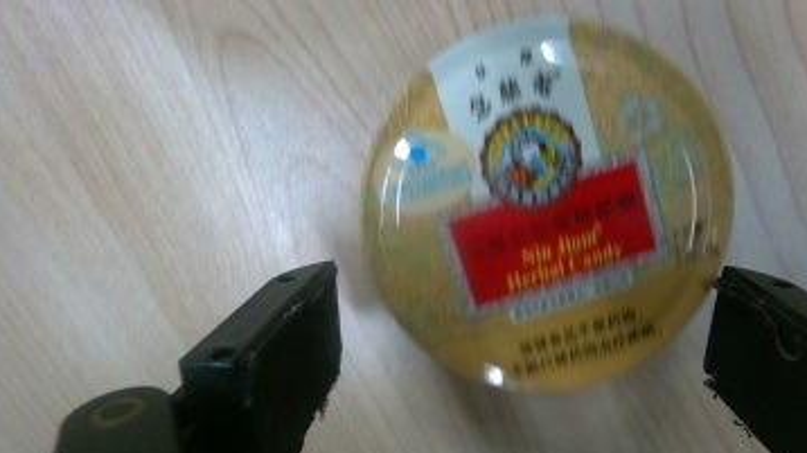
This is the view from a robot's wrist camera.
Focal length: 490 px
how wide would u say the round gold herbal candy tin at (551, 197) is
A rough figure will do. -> 3 inches.
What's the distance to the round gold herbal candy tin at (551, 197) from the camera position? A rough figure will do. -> 4 inches.
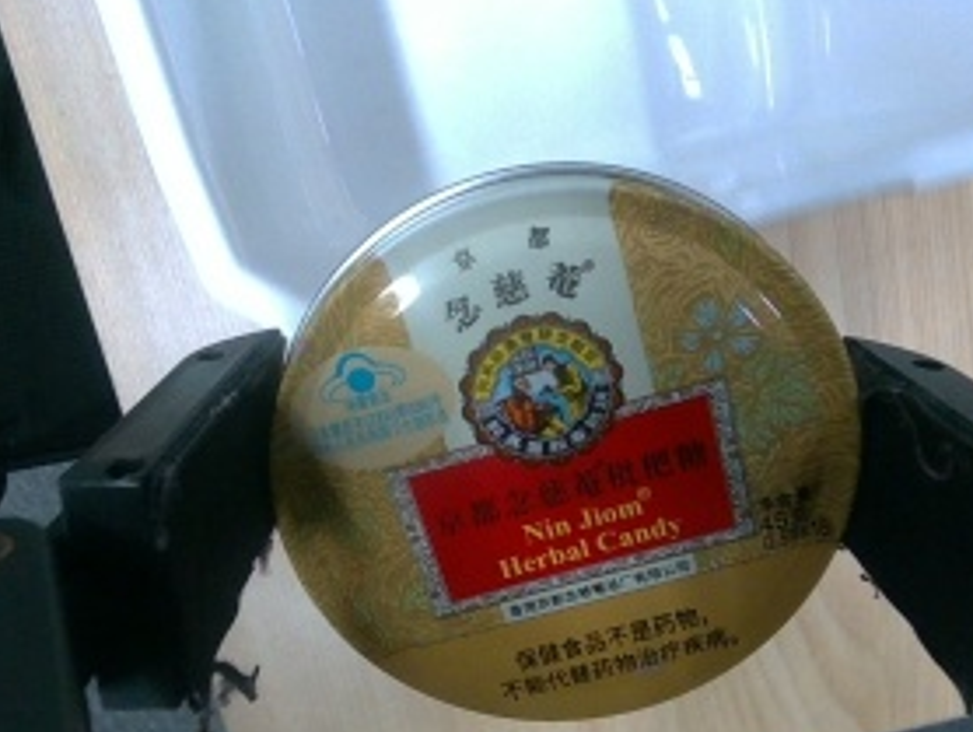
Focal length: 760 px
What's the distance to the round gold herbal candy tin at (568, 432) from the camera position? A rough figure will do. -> 3 inches.
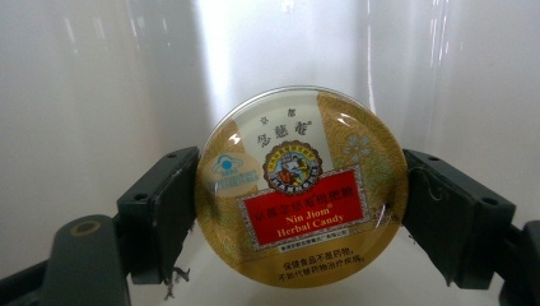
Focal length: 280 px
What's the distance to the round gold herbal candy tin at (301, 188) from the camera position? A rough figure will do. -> 3 inches.
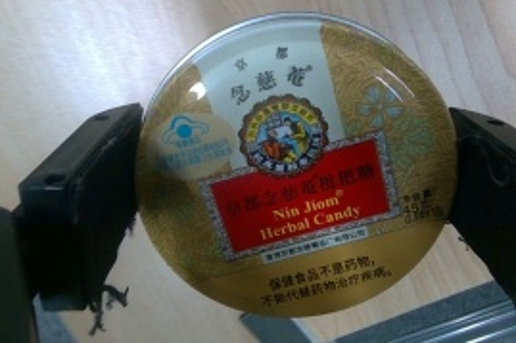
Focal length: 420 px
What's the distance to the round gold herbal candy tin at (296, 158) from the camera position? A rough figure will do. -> 3 inches.
